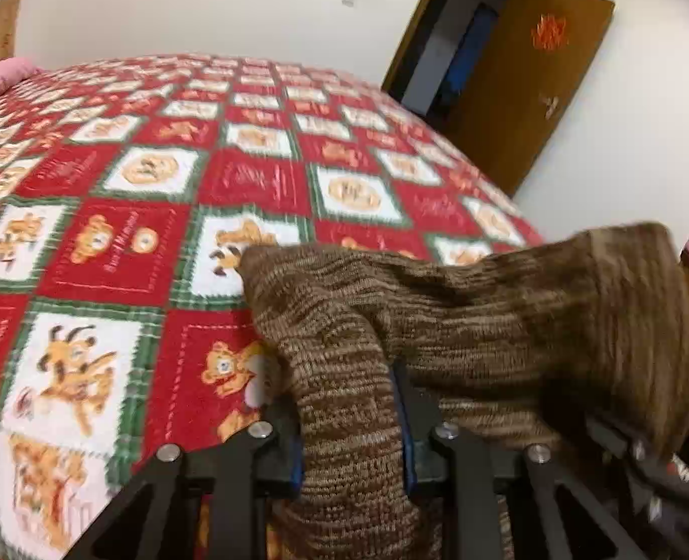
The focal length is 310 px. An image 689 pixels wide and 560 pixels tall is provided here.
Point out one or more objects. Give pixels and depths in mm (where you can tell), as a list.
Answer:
- open door (527,78)
- quilt (111,234): 159 mm
- brown knit garment (461,315): 140 mm

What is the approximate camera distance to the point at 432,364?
0.131 metres

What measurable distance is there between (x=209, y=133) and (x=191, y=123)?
48mm

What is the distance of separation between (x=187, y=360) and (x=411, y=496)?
0.111 meters

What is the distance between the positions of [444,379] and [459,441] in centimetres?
6.3

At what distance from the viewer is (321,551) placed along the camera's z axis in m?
0.061

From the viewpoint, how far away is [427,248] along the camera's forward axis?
258 millimetres

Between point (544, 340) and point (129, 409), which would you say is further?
point (544, 340)

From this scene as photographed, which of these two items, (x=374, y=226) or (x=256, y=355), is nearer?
(x=256, y=355)

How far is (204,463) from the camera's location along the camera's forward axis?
0.218 ft

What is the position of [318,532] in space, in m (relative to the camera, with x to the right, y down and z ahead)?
(-0.008, 0.068, 0.063)

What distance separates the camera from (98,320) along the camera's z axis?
0.119 metres

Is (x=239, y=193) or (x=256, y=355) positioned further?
(x=239, y=193)

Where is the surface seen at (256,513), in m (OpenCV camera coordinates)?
(-0.019, 0.050, 0.050)

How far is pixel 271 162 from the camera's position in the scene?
28.5 cm

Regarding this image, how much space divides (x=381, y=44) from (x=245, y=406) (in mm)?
2115

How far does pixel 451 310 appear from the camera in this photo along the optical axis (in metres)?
0.142

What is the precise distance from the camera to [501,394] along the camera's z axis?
130mm
